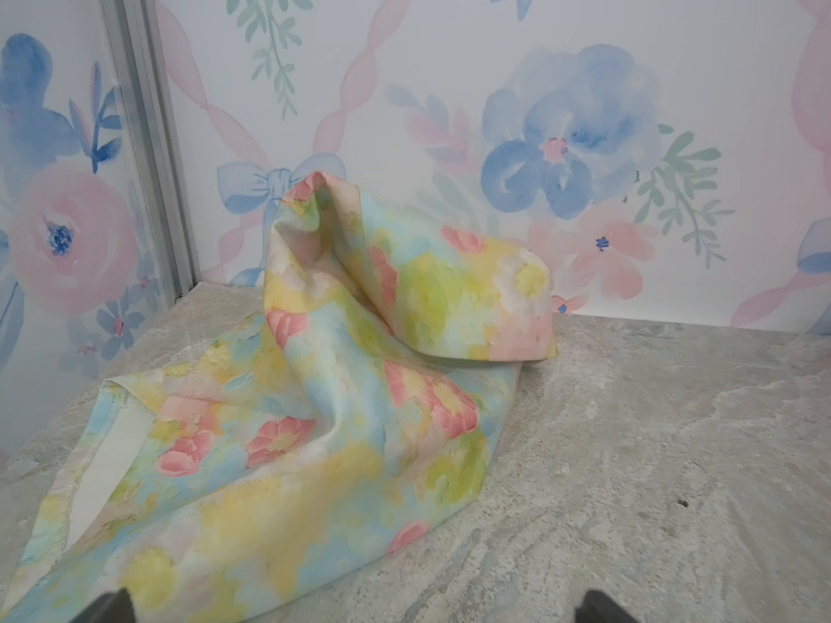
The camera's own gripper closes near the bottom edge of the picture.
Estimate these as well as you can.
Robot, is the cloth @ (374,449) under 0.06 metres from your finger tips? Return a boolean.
False

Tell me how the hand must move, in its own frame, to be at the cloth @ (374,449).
0.012 metres right, 0.040 metres down, 0.103 metres forward

